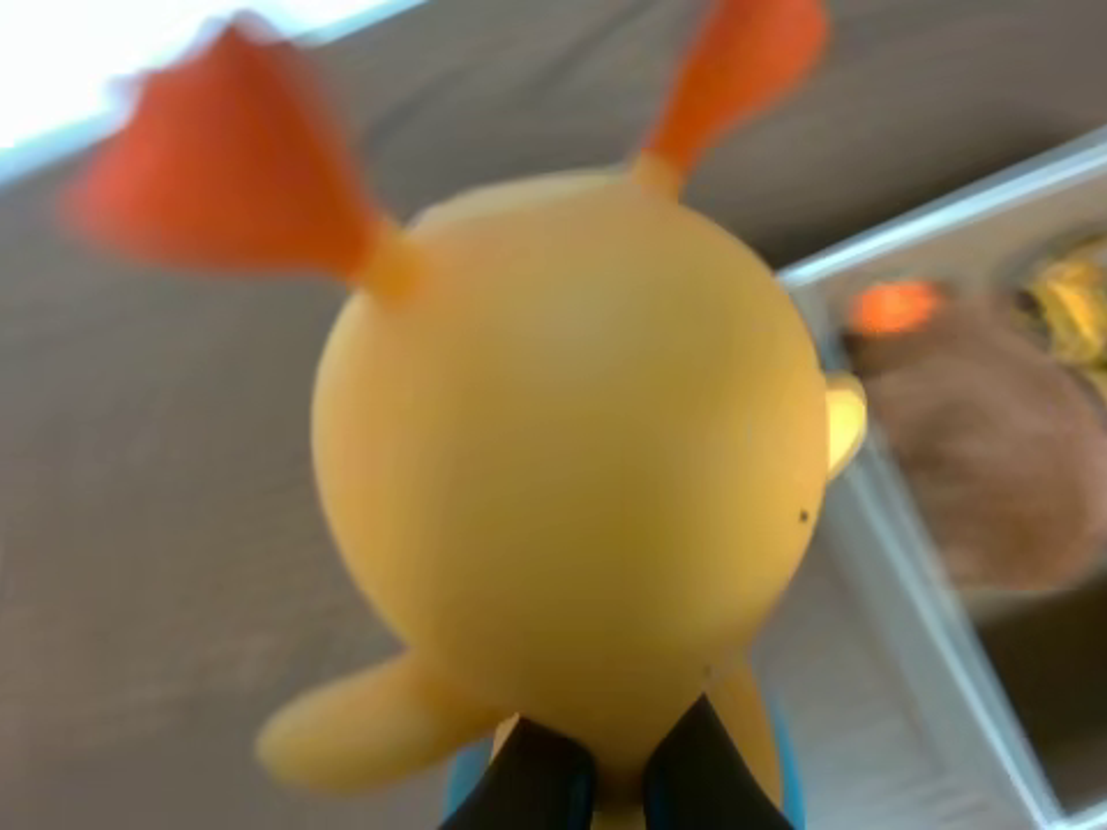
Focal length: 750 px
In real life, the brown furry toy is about 11.9 cm long.
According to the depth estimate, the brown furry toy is 24.5 cm from the camera.
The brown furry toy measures 6.8 cm across.
